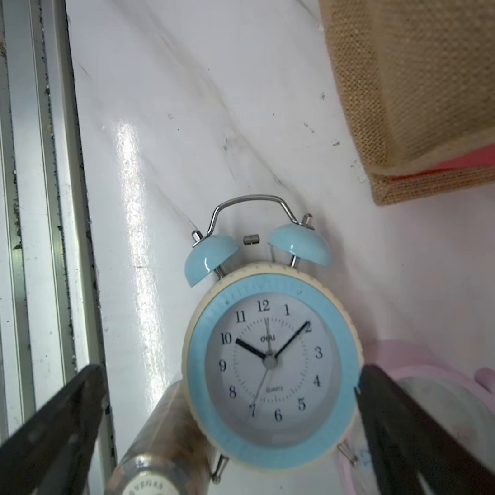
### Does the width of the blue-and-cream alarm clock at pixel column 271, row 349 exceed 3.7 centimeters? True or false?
true

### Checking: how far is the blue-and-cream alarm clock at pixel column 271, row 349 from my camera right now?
14 centimeters

